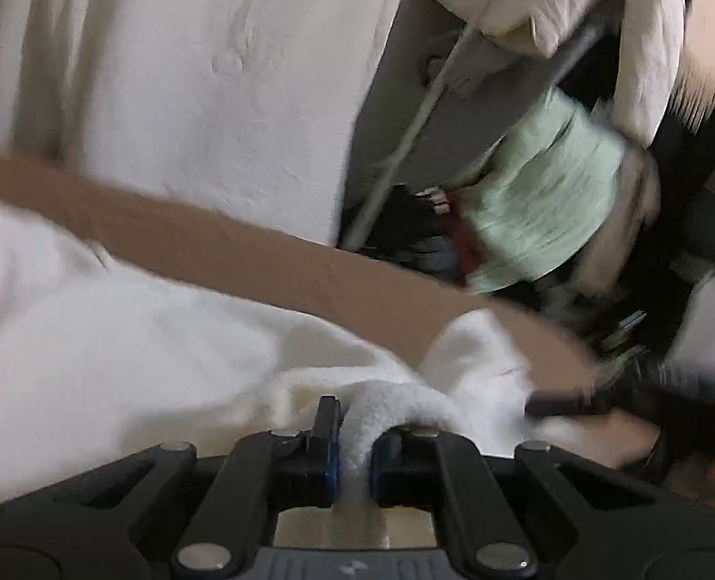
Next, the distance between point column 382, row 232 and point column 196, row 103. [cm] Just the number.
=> 55.2
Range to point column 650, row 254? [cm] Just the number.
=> 131.0
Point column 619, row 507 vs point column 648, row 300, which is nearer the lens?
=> point column 619, row 507
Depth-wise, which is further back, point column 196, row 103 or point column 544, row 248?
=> point column 544, row 248
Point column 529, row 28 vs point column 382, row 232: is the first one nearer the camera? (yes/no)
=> Yes
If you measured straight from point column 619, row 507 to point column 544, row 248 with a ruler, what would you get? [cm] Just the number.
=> 118.8
